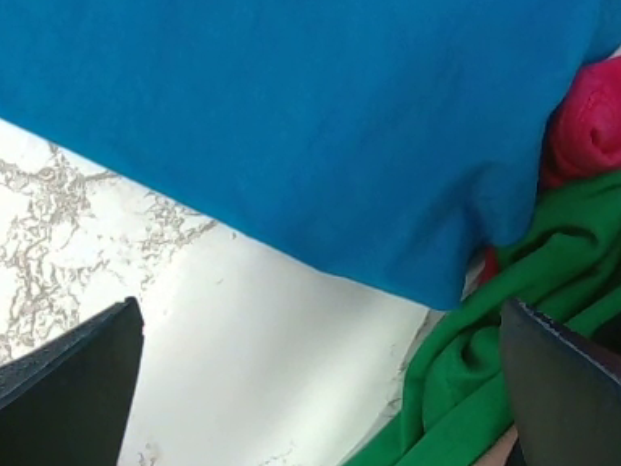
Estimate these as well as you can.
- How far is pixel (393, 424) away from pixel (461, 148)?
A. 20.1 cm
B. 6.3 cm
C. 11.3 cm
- C
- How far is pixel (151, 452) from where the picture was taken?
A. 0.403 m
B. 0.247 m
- B
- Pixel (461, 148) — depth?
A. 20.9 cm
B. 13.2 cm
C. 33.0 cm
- A
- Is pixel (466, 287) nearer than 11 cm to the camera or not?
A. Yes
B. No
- B
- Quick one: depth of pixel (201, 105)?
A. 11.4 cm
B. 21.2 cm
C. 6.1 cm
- B
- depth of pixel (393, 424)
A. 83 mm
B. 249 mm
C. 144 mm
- B
